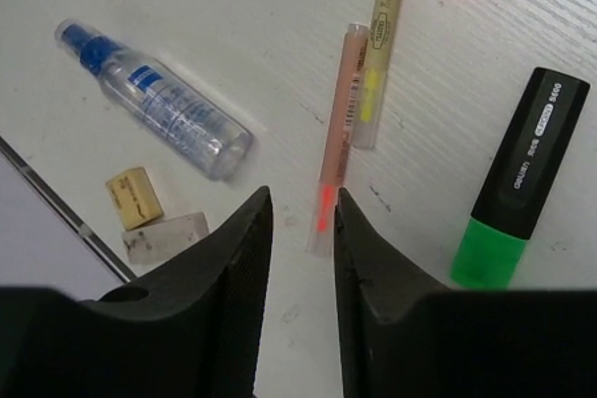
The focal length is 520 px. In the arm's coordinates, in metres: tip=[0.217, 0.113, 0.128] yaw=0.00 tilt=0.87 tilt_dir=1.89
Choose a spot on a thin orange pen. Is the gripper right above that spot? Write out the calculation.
Thin orange pen: at (338, 147)
Spot straight below the gripper: (396, 158)
Error right in the image ≈ -0.028 m
Error up in the image ≈ 0.005 m
Image right, in the arm's axes = (cos(yaw), sin(yaw)) = (cos(0.00), sin(0.00)) = (1.000, 0.000)
Image up, in the arm's axes = (-sin(yaw), cos(yaw)) = (0.000, 1.000)
Move = error right × image right + error up × image up = -0.028 × (1.000, 0.000) + 0.005 × (0.000, 1.000) = (-0.028, 0.005) m
Goal = tip + move = (0.217, 0.113) + (-0.028, 0.005) = (0.189, 0.118) m
Distance to move = √((-0.028)² + 0.005²) = 0.028 m
Lined up (within 0.02 m)? 0.028 ≥ 0.02, so no
